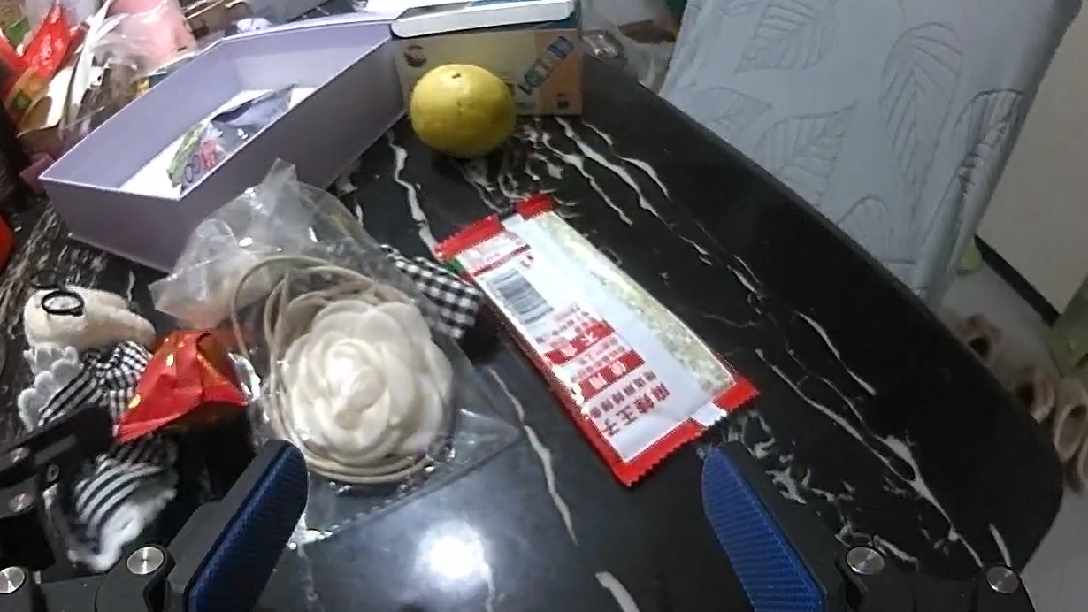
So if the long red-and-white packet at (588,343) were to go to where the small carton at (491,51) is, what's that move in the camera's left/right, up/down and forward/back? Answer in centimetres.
3.8 cm left, 16.2 cm up and 11.4 cm forward

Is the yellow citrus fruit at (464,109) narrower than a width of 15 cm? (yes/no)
Yes

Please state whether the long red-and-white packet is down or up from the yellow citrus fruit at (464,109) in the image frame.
Down

